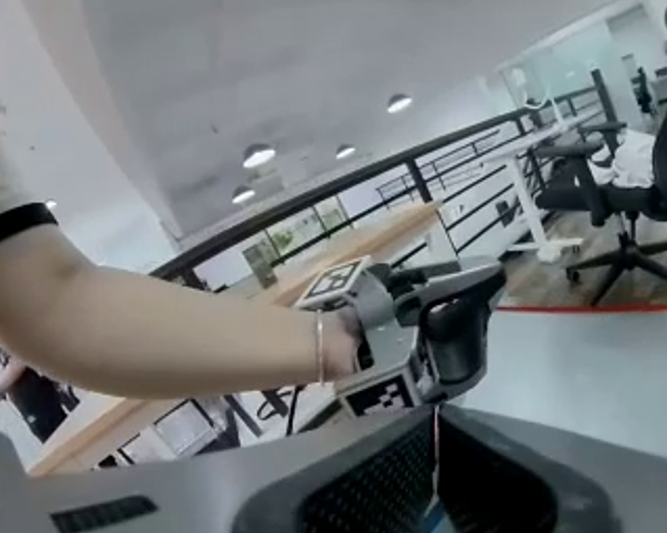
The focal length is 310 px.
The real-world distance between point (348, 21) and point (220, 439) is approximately 4.96 meters.
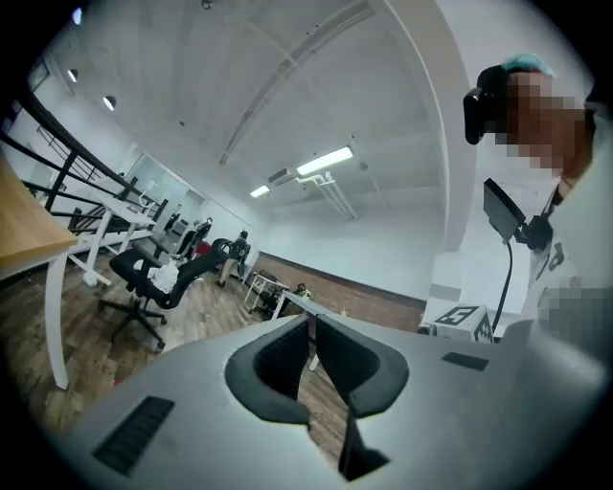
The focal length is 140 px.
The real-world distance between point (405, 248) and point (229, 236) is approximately 5.22 meters.
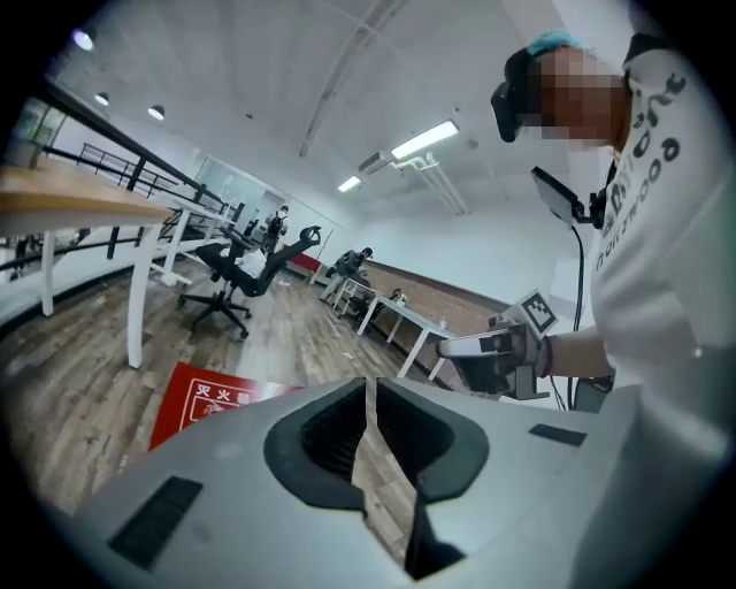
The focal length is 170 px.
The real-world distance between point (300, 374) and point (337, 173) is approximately 5.26 meters.
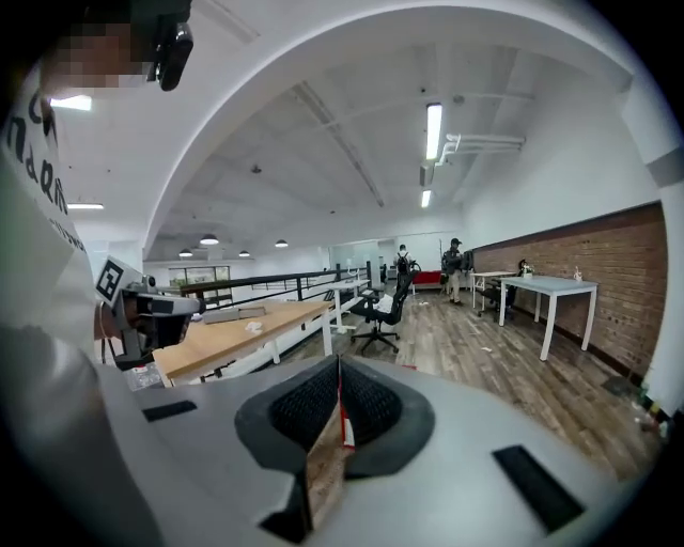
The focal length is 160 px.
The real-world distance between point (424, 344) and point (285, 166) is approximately 4.24 meters.
